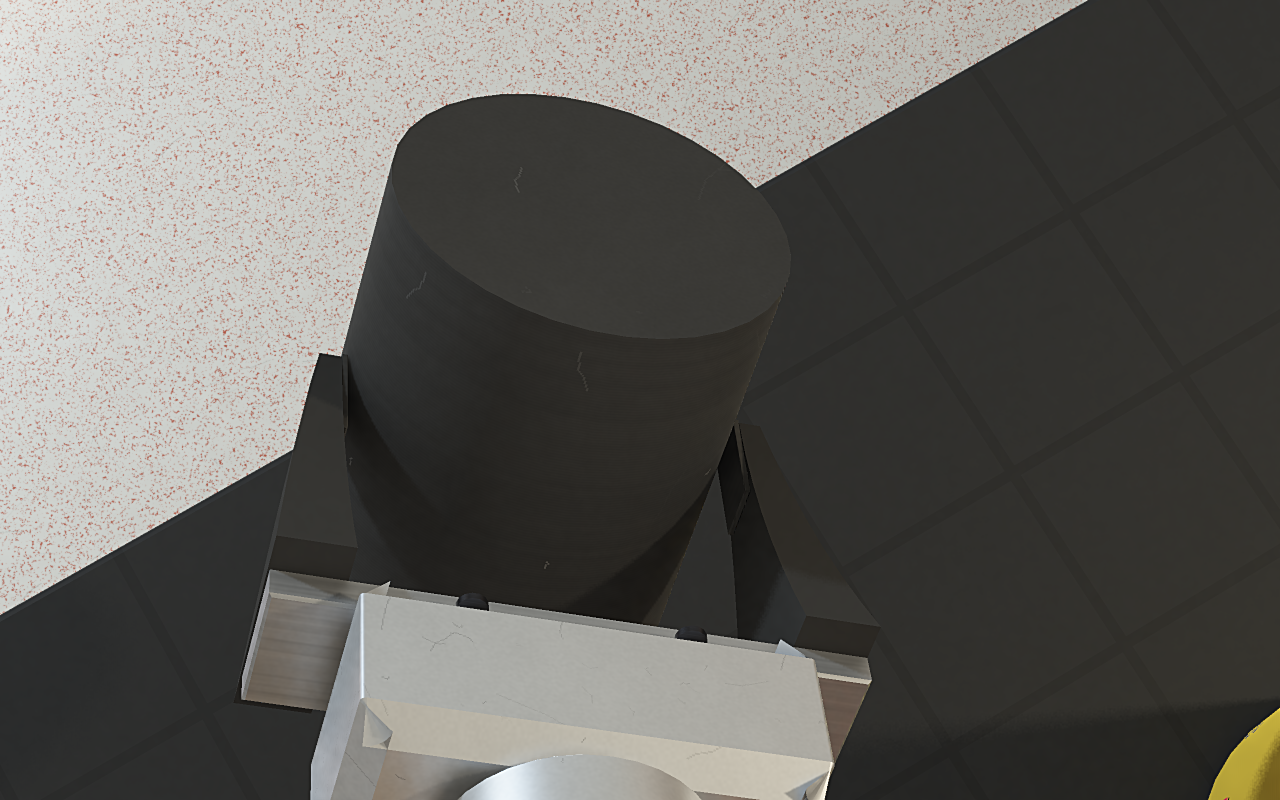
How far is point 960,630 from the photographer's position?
602 millimetres

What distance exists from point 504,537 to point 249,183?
958mm

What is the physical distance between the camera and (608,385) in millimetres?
438

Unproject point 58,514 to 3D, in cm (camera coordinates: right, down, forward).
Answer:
(-28.2, 5.5, 134.3)

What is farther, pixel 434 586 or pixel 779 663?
pixel 434 586

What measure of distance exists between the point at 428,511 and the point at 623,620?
43mm

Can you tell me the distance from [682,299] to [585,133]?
1.83 inches

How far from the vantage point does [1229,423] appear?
24.19 inches

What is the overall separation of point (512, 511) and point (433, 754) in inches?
2.92

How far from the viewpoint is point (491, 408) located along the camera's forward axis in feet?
1.45

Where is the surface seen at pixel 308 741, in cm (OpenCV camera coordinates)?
(-7.1, 7.3, 59.7)

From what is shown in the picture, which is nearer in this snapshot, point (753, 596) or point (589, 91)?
point (753, 596)

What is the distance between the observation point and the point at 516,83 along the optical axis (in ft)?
4.60

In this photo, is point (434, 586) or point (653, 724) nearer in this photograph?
point (653, 724)

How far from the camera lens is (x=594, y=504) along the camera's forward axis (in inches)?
17.87

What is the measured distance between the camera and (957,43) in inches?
55.38

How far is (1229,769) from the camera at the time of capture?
573mm
